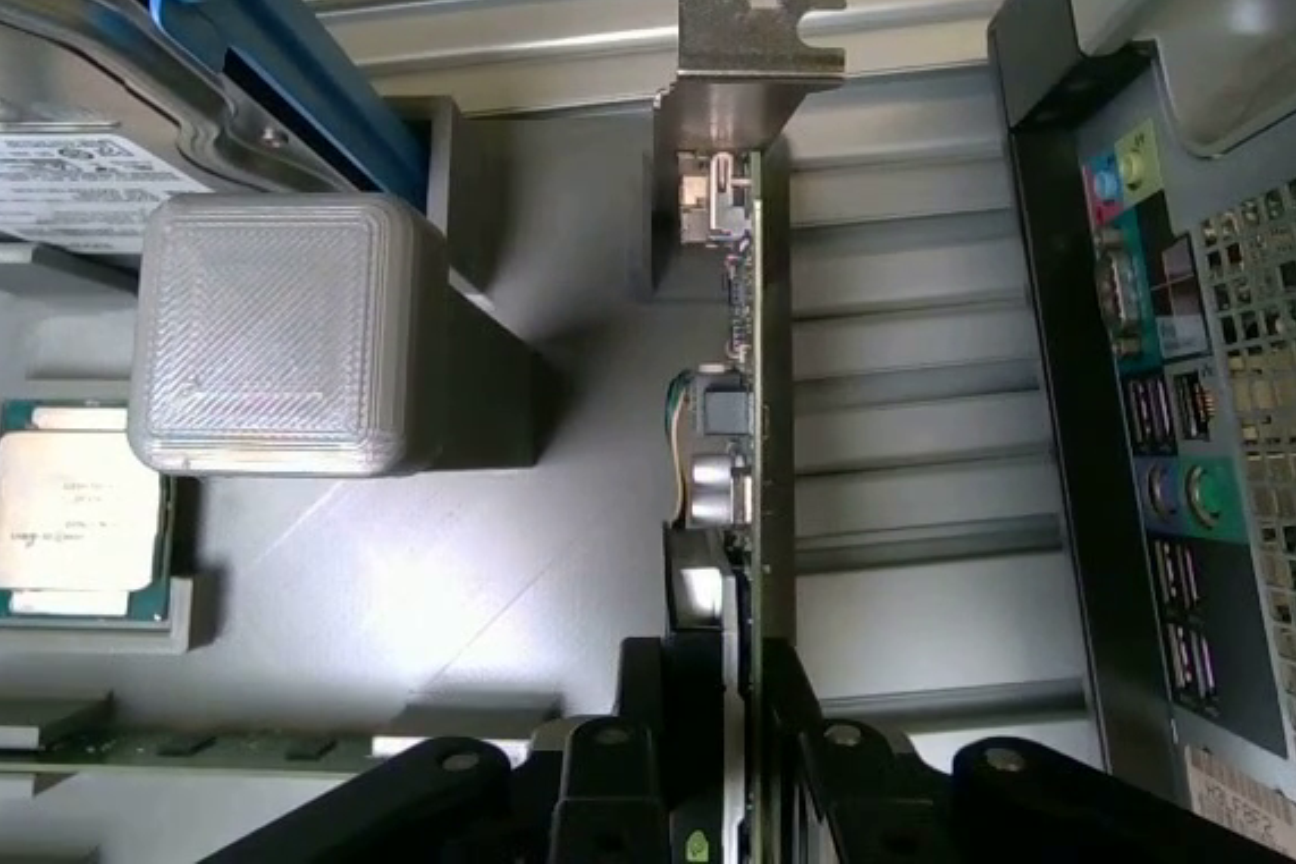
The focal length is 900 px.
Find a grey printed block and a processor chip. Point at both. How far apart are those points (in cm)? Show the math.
Grey printed block: at (282, 332), depth ~ 8.4 cm
Processor chip: at (71, 513), depth ~ 20.7 cm
Gap across the image ~ 10.8 cm
Depth gap = 20.7 - 8.4 = 12.3 cm
Distance = sqrt(gap across the image**2 + depth gap**2) = sqrt(10.8**2 + 12.3**2) = 16.4 cm
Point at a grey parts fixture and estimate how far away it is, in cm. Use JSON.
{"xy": [486, 615], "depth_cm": 21.5}
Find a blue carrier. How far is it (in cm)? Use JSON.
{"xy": [257, 1], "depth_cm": 12.0}
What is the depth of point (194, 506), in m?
0.219
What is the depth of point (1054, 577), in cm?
21.5
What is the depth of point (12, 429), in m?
0.213
